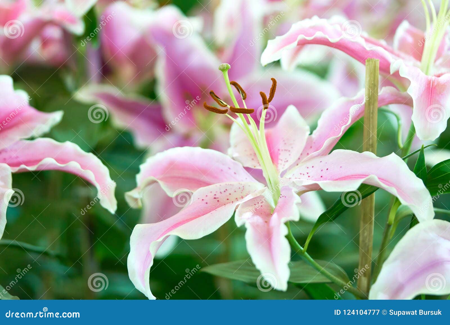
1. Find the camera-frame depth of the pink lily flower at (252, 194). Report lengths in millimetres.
Approximately 484 mm.
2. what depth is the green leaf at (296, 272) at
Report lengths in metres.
Approximately 0.514 m.
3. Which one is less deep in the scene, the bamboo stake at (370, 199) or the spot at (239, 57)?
The bamboo stake at (370, 199).
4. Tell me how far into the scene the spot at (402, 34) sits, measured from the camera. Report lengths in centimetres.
Approximately 59.1 cm.
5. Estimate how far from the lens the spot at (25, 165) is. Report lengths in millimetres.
Approximately 510 mm.
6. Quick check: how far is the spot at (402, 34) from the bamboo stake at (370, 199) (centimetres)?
Approximately 16.6 cm.
